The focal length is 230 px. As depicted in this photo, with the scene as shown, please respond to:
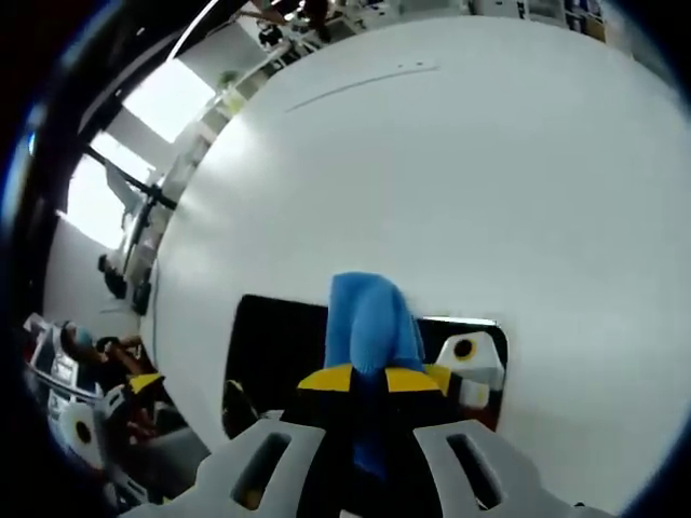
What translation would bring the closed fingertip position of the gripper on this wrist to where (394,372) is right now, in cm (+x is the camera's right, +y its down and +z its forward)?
(0.6, -0.4, -3.0)

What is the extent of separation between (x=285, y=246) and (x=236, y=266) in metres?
0.079

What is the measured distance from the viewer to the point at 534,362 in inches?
3.71

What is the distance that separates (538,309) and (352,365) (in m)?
0.114

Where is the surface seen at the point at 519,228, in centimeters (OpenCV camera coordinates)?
(11.0, -2.4, 12.5)

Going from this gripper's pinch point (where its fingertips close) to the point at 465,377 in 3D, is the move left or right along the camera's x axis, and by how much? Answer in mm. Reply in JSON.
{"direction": "right", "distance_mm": 48}

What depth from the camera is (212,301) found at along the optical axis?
0.242 meters

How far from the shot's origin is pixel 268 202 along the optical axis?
10.08 inches

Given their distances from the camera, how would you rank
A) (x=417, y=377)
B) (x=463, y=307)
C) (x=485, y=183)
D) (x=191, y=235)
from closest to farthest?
(x=417, y=377)
(x=463, y=307)
(x=485, y=183)
(x=191, y=235)

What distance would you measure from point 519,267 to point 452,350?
0.222 ft

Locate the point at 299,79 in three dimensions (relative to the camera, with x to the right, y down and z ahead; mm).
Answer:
(-164, -519, 468)

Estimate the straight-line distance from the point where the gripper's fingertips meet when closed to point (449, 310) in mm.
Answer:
52

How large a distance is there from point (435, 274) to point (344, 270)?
0.222 feet

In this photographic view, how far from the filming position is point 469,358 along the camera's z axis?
10.8 centimetres

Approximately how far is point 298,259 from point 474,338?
0.504 feet

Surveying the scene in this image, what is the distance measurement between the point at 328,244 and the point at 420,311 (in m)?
0.094

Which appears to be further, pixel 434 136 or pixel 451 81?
pixel 451 81

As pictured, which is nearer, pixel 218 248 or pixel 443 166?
pixel 443 166

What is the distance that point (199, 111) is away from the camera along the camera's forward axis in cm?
297.9

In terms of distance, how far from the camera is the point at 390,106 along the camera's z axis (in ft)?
0.760

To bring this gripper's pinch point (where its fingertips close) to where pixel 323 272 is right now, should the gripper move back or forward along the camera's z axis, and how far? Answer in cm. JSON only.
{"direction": "forward", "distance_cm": 5.3}

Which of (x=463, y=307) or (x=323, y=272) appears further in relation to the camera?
(x=323, y=272)

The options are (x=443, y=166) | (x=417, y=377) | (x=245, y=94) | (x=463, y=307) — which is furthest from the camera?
(x=245, y=94)

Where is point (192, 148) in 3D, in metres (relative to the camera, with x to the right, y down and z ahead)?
(-3.293, -2.301, 3.205)

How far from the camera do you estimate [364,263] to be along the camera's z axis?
0.550ft

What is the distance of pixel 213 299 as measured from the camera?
243 mm

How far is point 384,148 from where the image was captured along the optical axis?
0.204 m
